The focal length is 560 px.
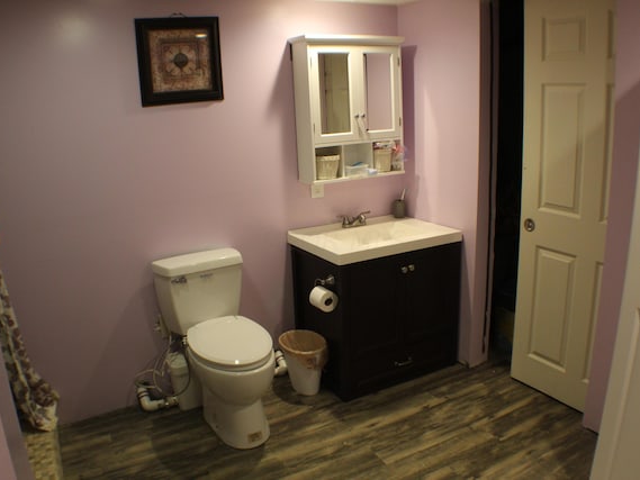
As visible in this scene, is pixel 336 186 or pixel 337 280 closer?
pixel 337 280

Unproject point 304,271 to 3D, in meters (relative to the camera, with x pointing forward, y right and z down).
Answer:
(3.22, -0.09, 0.18)

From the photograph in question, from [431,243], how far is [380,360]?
694mm

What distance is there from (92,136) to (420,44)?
6.02 feet

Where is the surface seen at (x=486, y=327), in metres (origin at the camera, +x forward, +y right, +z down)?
(3.32, 0.99, 0.52)

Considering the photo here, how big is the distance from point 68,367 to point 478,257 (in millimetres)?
2230

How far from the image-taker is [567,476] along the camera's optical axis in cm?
237

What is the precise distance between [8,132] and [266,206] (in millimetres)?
1284

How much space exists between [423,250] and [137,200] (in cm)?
151

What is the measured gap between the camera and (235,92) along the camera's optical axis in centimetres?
296

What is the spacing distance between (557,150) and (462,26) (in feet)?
2.72

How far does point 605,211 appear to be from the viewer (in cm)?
253

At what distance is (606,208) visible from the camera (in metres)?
2.52

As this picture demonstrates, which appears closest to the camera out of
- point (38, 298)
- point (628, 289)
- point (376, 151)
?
point (628, 289)

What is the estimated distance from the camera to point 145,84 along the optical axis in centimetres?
272

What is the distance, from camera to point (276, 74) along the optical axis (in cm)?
305

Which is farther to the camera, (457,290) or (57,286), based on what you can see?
(457,290)

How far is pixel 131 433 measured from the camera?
9.23 feet

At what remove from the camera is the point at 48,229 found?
2.66m

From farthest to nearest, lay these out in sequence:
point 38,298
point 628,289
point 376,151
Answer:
point 376,151 → point 38,298 → point 628,289

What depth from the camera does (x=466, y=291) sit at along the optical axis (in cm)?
325

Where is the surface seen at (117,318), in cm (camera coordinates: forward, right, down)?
(290, -103, 40)

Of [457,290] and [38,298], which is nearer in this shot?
[38,298]
